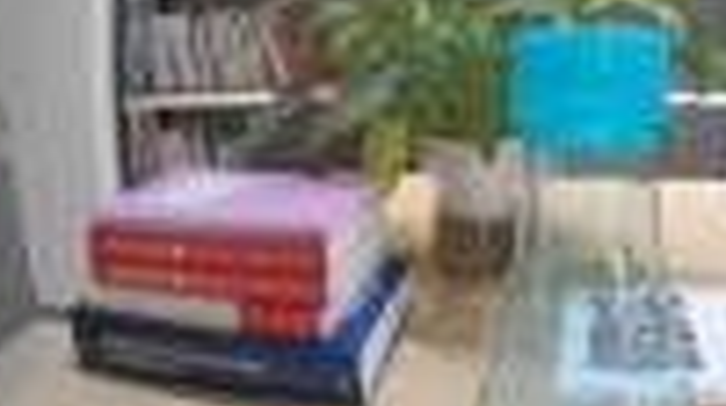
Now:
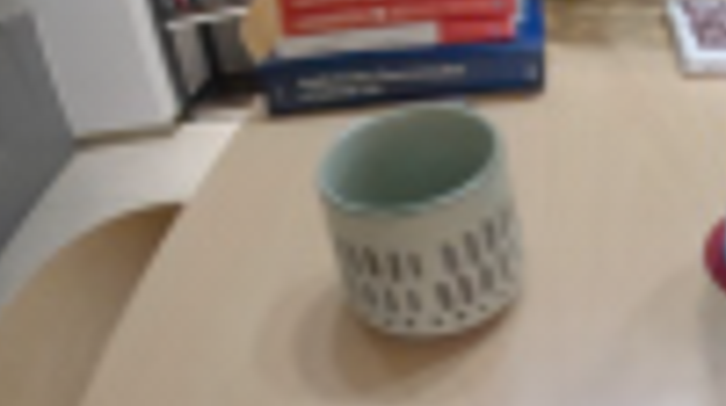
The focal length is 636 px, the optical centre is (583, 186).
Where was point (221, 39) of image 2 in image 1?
hidden
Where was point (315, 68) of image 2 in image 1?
[116, 327]
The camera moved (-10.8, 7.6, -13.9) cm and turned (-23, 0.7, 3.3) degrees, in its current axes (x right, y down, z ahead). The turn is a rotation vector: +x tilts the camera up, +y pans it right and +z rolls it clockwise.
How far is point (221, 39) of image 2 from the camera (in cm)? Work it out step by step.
Same point in image 1: hidden, so can't triangulate
Depth: about 226.5 cm
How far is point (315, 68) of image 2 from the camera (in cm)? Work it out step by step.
Same point in image 1: (116, 327)
Lens distortion: too large to triangulate
Depth: about 50.7 cm
